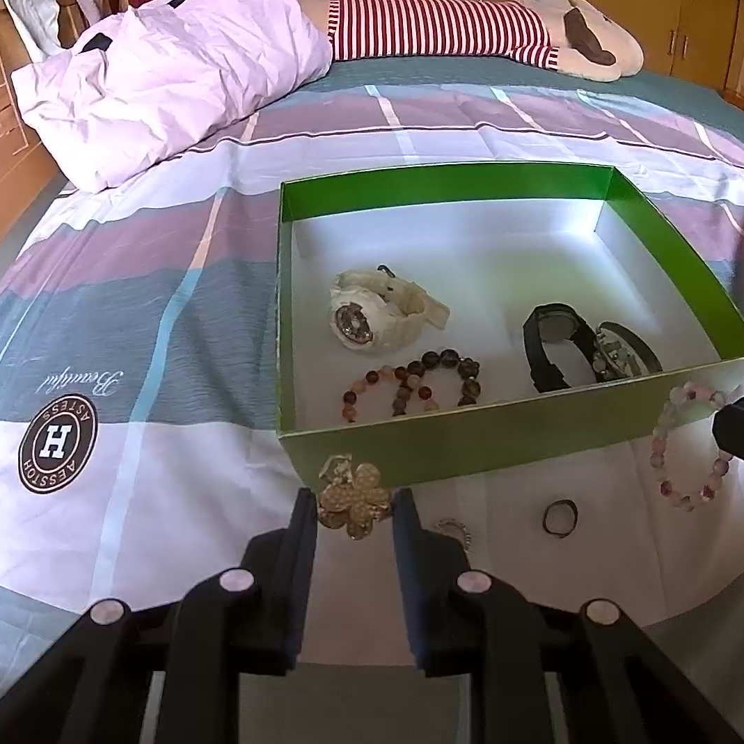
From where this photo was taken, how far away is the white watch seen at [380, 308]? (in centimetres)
24.8
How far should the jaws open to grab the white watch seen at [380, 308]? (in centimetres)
7.2
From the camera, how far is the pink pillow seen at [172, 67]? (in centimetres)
44.1
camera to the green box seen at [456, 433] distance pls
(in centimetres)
18.1
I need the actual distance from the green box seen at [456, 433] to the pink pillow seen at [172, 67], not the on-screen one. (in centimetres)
62.6
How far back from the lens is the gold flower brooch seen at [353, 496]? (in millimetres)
130
